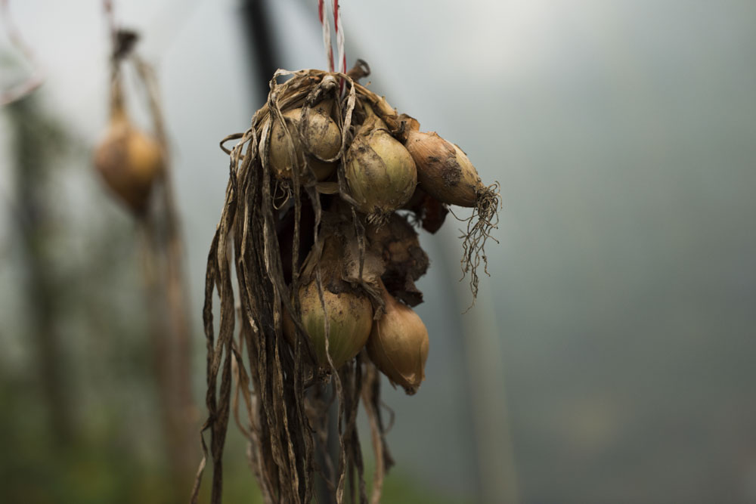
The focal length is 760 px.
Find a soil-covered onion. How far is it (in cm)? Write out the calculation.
Location: (332, 308)
Opposite edges: (326, 239), (338, 367)
Span in pixels = √((338 − 326)² + (367 − 239)²) = 129 px
True span ≈ 9.2 cm
Depth = focal length × true span / span in pixels = 760 × 9.2 / 129 = 54.2 cm
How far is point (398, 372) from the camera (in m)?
0.56
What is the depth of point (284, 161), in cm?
53.1
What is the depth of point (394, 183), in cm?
52.4
